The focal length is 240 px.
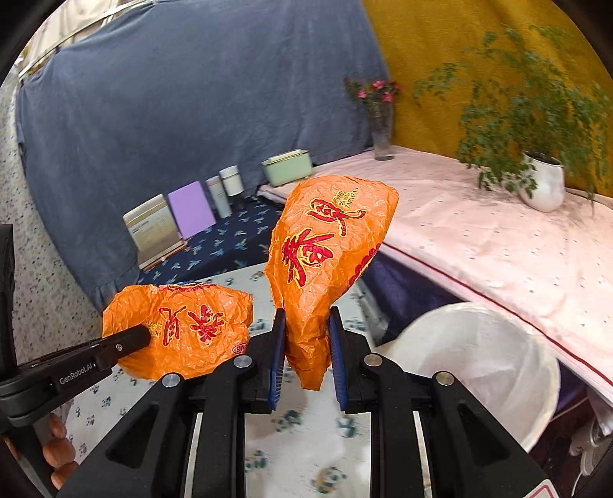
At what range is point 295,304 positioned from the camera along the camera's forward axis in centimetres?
10.6

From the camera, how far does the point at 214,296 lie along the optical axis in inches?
6.99

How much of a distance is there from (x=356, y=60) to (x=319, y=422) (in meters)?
1.290

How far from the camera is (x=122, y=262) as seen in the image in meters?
0.807

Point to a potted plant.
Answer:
(536, 168)

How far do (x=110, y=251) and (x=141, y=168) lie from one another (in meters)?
0.376

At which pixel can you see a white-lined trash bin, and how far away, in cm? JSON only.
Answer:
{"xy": [471, 364], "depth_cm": 31.6}

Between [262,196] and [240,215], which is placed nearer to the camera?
[240,215]

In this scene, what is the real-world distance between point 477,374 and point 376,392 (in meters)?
0.408

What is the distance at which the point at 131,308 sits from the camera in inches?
5.83

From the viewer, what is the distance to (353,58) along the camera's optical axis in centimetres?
81.8

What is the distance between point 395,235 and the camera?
1.438 feet

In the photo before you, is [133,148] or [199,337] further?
[133,148]

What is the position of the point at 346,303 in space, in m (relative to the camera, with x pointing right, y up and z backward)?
(0.063, -0.077, -0.385)

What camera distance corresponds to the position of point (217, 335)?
159 mm

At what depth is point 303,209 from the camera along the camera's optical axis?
5.60 inches

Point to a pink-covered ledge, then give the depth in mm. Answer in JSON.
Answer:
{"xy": [479, 237], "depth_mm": 378}

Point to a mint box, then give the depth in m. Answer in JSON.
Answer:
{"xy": [289, 166], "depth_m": 0.898}

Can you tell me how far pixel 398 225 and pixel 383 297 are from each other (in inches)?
15.75

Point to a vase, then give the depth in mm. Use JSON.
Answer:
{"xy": [379, 126], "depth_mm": 936}

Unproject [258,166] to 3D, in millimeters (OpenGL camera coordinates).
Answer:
(-228, 413, -1013)

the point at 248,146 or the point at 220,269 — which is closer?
the point at 220,269
